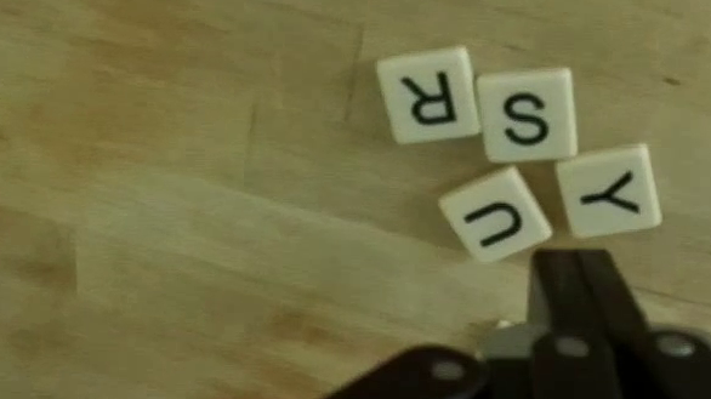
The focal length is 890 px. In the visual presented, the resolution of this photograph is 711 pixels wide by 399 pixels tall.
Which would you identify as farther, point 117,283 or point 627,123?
point 117,283

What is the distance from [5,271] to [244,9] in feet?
0.347

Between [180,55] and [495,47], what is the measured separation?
0.068 metres

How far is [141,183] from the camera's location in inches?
8.45

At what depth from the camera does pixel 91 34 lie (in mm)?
198

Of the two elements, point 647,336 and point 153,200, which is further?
point 153,200

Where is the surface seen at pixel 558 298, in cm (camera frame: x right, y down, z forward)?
(3.3, 1.6, 14.3)

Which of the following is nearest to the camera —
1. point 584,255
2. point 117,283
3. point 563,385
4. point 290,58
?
point 563,385

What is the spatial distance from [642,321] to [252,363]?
0.124 metres

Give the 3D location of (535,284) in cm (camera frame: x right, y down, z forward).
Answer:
(3.1, 1.5, 15.3)

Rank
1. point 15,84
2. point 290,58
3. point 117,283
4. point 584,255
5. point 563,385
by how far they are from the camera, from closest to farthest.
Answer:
point 563,385 → point 584,255 → point 290,58 → point 15,84 → point 117,283

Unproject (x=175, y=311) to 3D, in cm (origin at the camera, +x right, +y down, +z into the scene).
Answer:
(-4.6, 2.9, 23.2)

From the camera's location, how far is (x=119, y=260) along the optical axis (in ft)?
0.749

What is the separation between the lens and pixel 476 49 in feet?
0.580

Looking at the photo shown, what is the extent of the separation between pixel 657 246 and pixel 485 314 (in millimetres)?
43

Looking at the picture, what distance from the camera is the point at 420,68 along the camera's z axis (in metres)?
0.177

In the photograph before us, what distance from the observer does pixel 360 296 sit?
0.215 meters

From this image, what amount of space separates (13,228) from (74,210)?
2.0 centimetres

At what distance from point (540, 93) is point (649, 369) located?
70 mm

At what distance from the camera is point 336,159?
0.198m

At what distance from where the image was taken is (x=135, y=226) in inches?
8.73

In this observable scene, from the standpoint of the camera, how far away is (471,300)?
0.207 metres

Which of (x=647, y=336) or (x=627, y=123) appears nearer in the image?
(x=647, y=336)
